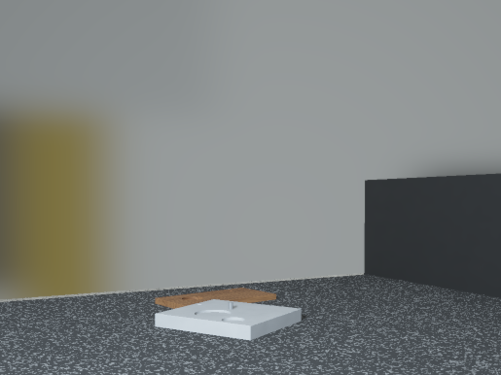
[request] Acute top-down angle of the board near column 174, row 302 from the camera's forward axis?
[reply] 52°
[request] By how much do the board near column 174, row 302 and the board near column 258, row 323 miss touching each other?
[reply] 1.7 cm
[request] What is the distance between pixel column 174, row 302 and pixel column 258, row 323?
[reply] 24.7 cm
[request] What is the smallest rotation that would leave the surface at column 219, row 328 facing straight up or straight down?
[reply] 90°
